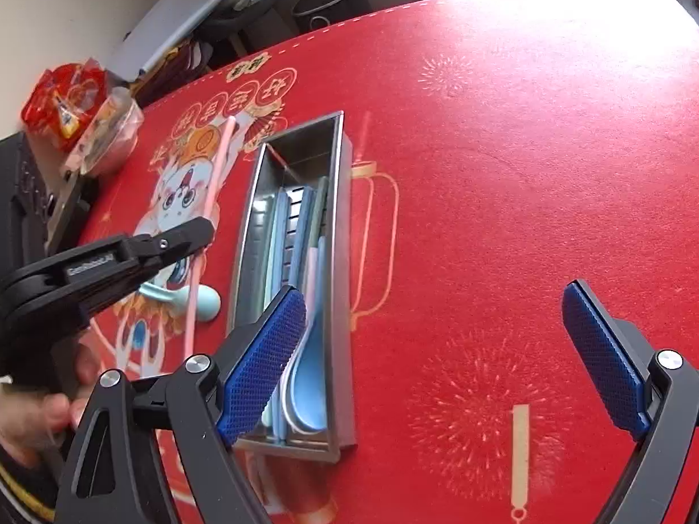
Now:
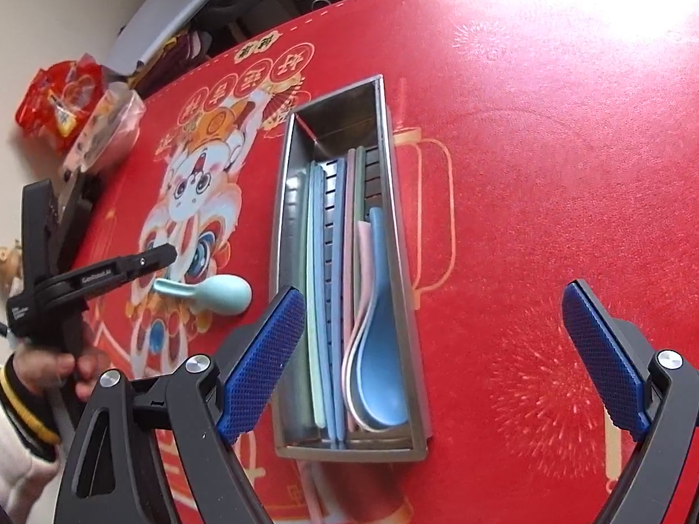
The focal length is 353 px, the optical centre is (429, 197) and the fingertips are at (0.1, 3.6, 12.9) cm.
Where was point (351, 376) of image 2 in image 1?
[287, 384]
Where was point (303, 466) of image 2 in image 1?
[250, 457]
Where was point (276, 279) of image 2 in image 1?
[236, 293]
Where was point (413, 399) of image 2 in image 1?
[331, 411]
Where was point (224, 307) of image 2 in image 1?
[196, 313]
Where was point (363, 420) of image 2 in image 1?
[295, 423]
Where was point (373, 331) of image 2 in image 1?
[308, 347]
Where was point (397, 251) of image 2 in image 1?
[331, 279]
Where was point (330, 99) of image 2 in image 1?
[301, 130]
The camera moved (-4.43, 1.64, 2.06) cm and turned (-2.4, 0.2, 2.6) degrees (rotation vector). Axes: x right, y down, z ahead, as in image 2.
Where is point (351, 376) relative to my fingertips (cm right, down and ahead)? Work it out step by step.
In image 1: (287, 384)
Lens distortion: too large to triangulate
Estimated depth ~ 18.0 cm
Right of the camera ~ -4.5 cm
Down from the camera ~ 10.2 cm
Offset = (right, down, depth) - fingertips = (-4.5, 10.2, 18.0) - (0.1, 3.6, 12.9) = (-4.6, 6.6, 5.1) cm
If I closed now, would that point be between the fingertips? no
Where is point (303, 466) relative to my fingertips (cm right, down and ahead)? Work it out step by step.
In image 1: (250, 457)
Lens distortion: too large to triangulate
Estimated depth ~ 18.1 cm
Right of the camera ~ -8.8 cm
Down from the camera ~ 18.7 cm
Offset = (right, down, depth) - fingertips = (-8.8, 18.7, 18.1) - (0.1, 3.6, 12.9) = (-8.9, 15.1, 5.2) cm
If I closed now, would that point be between the fingertips? no
